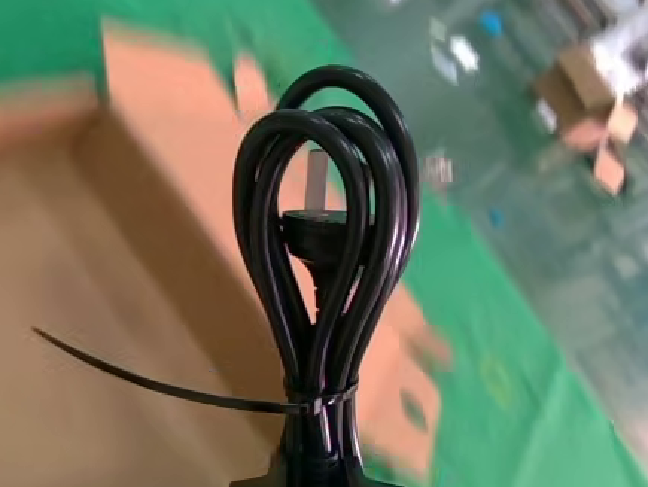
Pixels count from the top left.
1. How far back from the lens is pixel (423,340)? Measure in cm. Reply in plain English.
Pixel (423,340) is at a depth of 48.9 centimetres.
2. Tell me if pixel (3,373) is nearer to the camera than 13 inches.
yes
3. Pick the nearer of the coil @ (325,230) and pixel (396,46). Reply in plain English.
Between pixel (396,46) and the coil @ (325,230), the nearer to the camera turns out to be the coil @ (325,230).
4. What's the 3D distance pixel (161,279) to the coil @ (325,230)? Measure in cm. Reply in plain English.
Going straight from pixel (161,279) to the coil @ (325,230) covers 21.9 centimetres.
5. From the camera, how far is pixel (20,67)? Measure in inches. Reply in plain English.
Pixel (20,67) appears at a camera distance of 13.7 inches.
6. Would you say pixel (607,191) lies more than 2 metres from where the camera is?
yes
